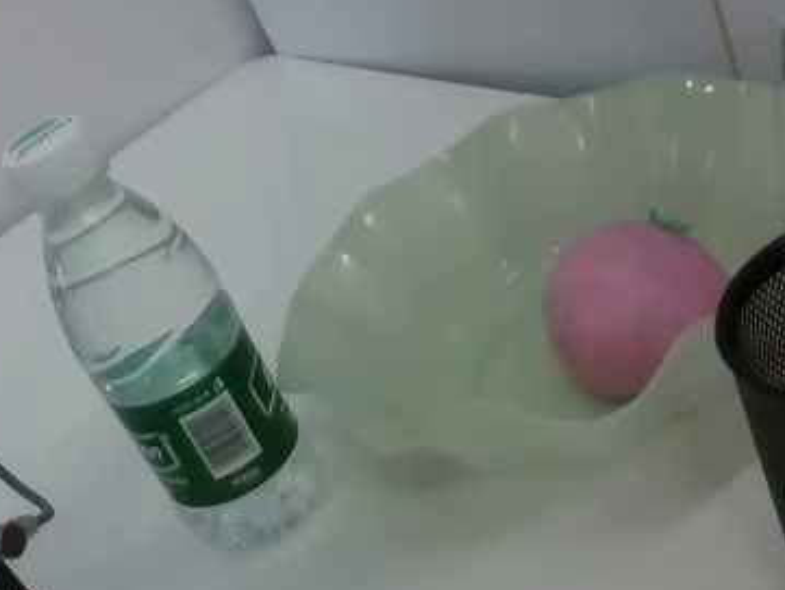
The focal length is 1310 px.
### Estimate the actual length of the bottle.
17.8 cm.

### distance from the fruit plate located at column 420, row 347 to the peach located at column 636, row 310?
11.8 cm.

### From this photo, how wide is the bottle?
5.9 cm.

### What's the distance from my viewpoint to the peach?
44.8 cm.

### i need the depth for the fruit plate
54.9 cm.

### Quick one: depth of the bottle?
46.8 cm.

